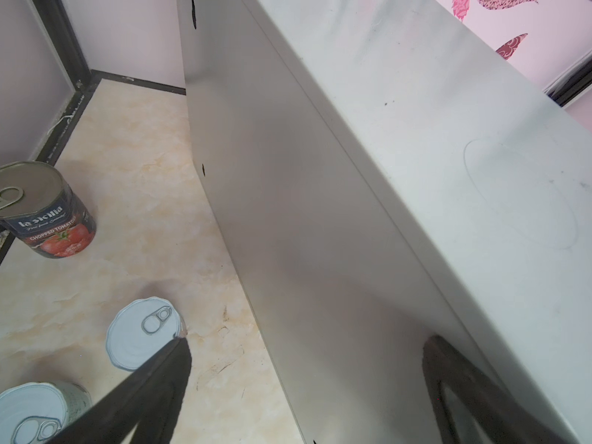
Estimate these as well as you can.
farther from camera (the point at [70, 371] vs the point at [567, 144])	the point at [70, 371]
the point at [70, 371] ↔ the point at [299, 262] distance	13.0 inches
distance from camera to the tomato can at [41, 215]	11.5 inches
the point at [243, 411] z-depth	13.2 inches
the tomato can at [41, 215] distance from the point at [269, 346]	12.2 inches
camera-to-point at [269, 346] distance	14.0 inches
